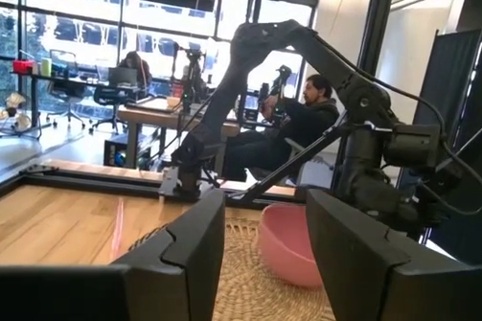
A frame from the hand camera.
<question>to get to the pink bowl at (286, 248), which way does the gripper go and how far on each axis</question>
<answer>5.1 cm to the right; 20.9 cm down; 25.0 cm forward</answer>
